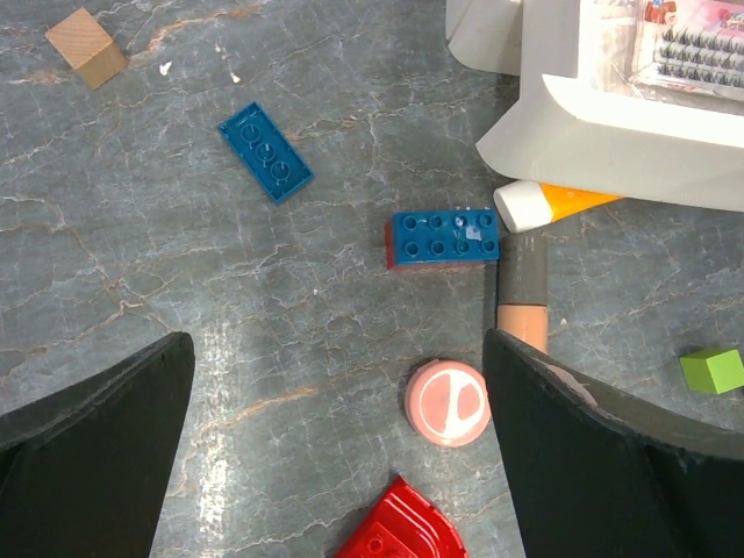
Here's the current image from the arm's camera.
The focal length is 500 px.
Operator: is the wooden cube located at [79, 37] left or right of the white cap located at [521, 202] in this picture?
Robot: left
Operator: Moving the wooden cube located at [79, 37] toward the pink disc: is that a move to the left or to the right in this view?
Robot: right
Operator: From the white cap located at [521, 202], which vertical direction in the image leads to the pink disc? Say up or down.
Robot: down
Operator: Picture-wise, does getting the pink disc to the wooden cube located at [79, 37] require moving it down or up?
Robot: up
